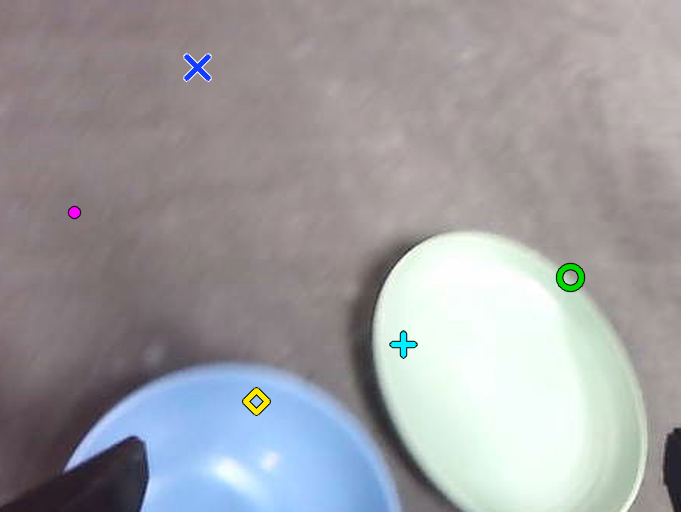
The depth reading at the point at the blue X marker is 0.47m.
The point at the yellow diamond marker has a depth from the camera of 0.33m.
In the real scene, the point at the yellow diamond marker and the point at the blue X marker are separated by 0.24m, point to point.
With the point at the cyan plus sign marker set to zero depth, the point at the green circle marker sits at 0.12m.
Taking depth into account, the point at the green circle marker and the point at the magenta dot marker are 0.35m apart.
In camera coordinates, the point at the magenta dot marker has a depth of 0.37m.
